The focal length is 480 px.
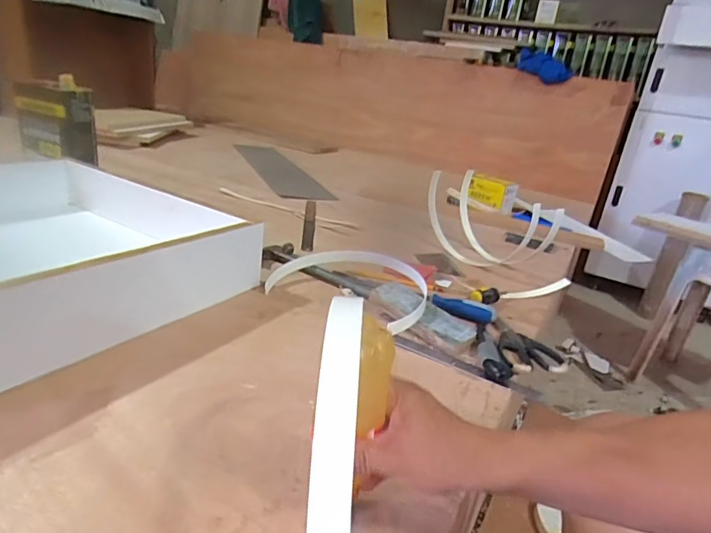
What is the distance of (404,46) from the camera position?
2.18 meters

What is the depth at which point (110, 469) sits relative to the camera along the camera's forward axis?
0.44 m

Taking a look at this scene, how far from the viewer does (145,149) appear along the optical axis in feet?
5.68

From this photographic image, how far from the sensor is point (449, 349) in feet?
2.29

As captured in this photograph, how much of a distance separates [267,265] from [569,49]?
1928mm

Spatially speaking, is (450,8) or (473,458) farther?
(450,8)

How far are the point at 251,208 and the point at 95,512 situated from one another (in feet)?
3.07

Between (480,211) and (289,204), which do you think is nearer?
(289,204)

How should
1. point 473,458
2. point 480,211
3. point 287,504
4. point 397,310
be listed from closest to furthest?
point 473,458
point 287,504
point 397,310
point 480,211

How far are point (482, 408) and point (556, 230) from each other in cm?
85.6

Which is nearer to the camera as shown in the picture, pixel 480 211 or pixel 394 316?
pixel 394 316

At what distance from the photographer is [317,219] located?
1.23m

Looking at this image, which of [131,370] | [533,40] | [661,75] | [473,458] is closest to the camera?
[473,458]

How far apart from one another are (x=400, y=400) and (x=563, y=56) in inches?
90.73

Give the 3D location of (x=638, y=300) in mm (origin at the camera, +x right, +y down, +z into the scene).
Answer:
(1092, 131, 1843)

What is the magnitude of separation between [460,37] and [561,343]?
1441 mm

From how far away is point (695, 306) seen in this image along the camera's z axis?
1.48m

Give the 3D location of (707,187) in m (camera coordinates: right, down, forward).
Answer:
(1.247, -0.278, 1.700)

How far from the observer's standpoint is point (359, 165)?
205.3 centimetres

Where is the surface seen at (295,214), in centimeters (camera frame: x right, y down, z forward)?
(-15.2, -13.1, 122.9)

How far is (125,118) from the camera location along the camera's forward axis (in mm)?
1752

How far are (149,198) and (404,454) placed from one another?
71.8 centimetres

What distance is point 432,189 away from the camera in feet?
3.94
